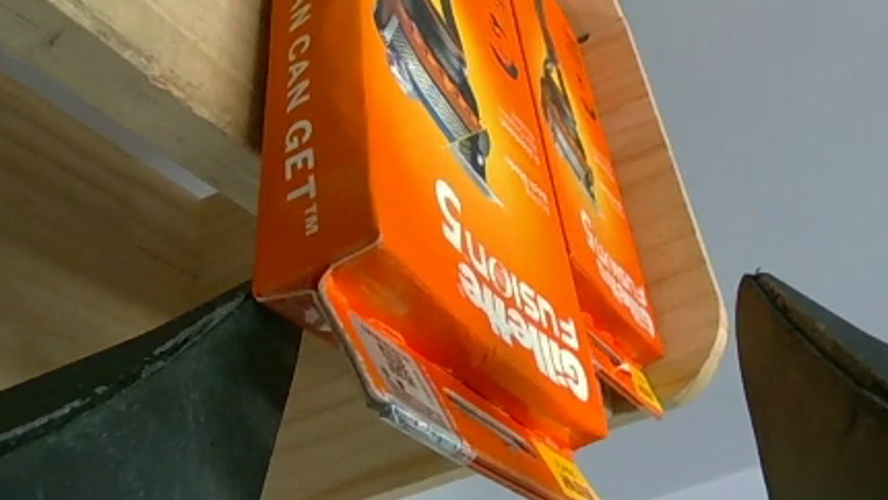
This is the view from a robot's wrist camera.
Need the left-right offset of the orange razor pack at pixel (x=409, y=242) wrt the fingertips. Use metres. Roughly is fine. Digits only. Count right as positive.

-0.02

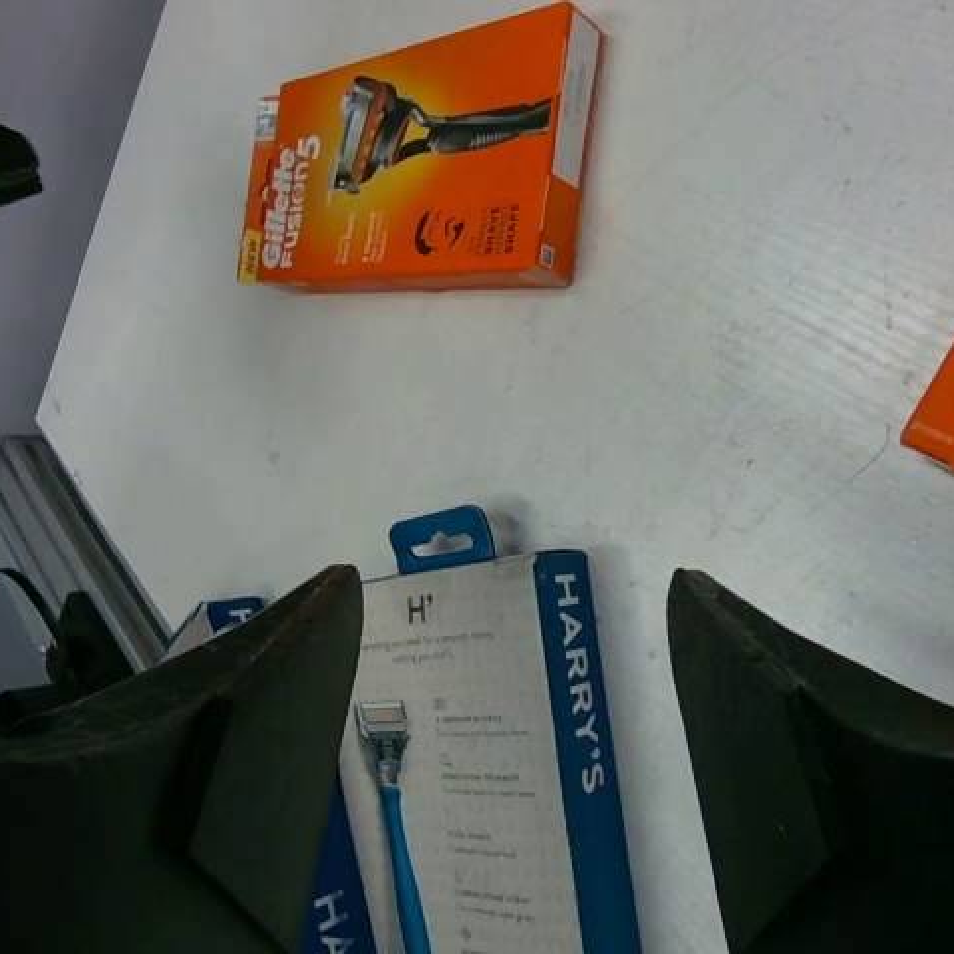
Need the left-right offset of the orange pack at pixel (x=420, y=167) wrt the fingertips. Use metres. Roughly is fine. Digits only. Positive means right.

-0.04

